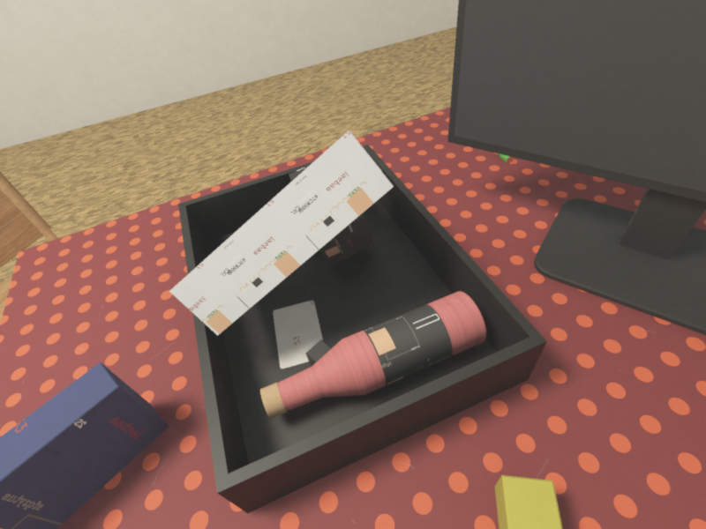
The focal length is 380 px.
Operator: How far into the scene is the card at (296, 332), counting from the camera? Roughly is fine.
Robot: about 47 centimeters
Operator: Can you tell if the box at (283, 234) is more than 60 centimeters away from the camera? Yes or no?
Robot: no
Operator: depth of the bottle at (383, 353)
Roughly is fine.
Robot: about 37 centimeters
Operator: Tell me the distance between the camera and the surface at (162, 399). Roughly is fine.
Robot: about 43 centimeters
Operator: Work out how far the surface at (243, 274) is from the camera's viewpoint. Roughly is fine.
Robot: about 37 centimeters
